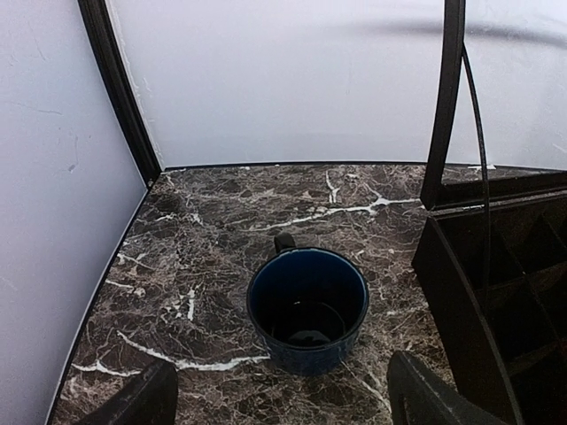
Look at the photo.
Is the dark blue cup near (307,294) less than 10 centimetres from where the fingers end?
No.

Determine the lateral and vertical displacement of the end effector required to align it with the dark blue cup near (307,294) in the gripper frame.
2.7 centimetres right, 9.8 centimetres down.

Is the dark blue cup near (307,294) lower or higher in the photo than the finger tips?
Higher.

